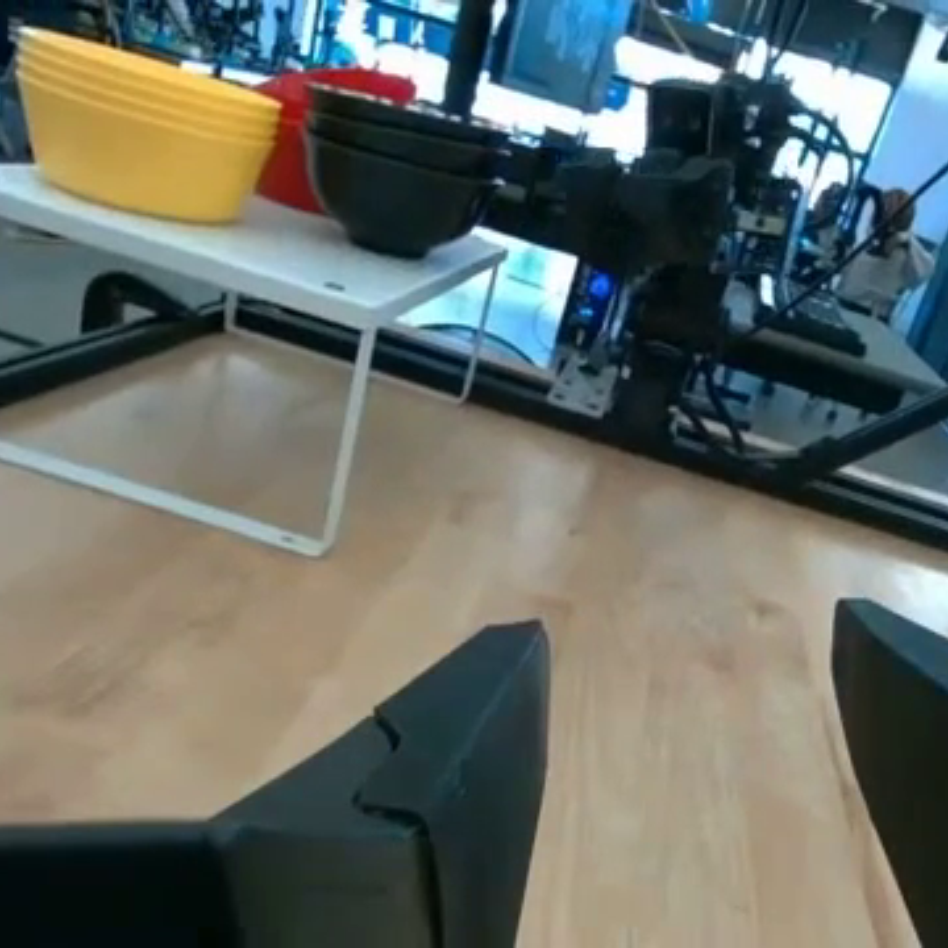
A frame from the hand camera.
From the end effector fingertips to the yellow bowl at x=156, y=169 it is 397 millimetres.
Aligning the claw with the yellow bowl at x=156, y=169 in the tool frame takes 221 millimetres left and 58 millimetres up.
